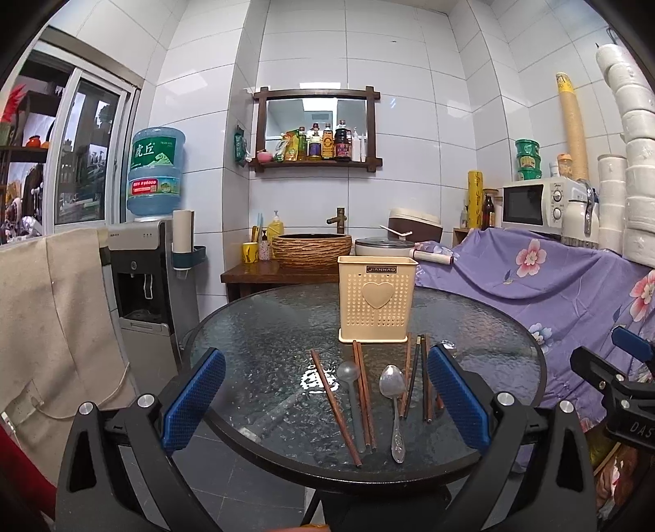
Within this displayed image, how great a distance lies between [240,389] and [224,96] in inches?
48.96

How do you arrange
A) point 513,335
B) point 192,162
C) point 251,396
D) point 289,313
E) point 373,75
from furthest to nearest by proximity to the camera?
point 373,75 > point 192,162 > point 289,313 > point 513,335 > point 251,396

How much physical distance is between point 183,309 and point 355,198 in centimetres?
110.0

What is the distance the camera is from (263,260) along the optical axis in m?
1.338

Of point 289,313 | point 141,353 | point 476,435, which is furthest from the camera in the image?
point 141,353

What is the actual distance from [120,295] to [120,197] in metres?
0.469

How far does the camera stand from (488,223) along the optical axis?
3.685 feet

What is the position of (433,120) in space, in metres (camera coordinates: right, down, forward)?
(0.696, -1.016, 1.305)

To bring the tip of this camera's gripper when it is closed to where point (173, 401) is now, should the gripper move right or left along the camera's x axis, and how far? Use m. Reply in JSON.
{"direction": "left", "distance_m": 0.056}

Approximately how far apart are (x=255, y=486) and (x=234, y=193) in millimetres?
1318

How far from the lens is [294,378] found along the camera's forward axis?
0.353m

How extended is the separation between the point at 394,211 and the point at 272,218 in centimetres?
70.1

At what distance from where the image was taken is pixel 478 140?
1.283 m

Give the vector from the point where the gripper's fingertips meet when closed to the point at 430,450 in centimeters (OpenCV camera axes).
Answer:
(11.1, 15.4, 7.5)

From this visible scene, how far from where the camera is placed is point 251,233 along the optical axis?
147.1cm

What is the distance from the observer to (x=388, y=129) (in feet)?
4.359

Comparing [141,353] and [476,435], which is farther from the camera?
[141,353]

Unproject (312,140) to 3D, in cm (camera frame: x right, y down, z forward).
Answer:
(-7.8, -76.5, 127.3)

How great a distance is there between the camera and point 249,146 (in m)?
1.323

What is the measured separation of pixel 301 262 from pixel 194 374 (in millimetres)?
1001

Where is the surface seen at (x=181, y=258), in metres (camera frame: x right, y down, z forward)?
(-0.565, -0.068, 0.863)

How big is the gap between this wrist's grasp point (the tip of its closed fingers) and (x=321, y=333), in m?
0.389

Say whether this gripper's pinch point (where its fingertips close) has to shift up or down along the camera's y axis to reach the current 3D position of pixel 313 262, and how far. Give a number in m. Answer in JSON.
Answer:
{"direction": "up", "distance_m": 0.089}

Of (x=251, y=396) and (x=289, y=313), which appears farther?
(x=289, y=313)

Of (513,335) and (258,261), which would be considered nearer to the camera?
(513,335)

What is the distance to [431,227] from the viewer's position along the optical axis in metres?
1.227

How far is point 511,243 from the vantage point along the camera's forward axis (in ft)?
2.937
